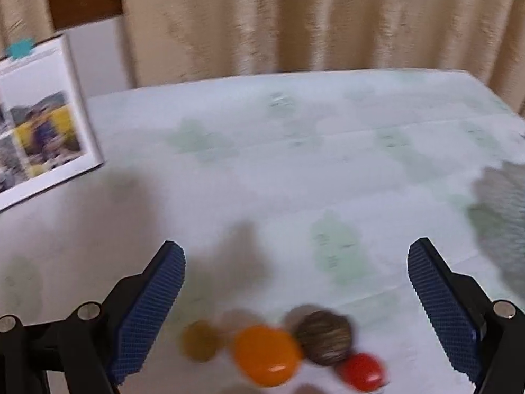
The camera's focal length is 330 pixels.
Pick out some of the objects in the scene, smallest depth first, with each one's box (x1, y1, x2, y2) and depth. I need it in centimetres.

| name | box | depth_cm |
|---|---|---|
| orange fruit | [232, 325, 302, 388] | 16.0 |
| red cherry tomato | [339, 353, 387, 393] | 16.0 |
| dark brown mushroom | [294, 310, 353, 366] | 17.8 |

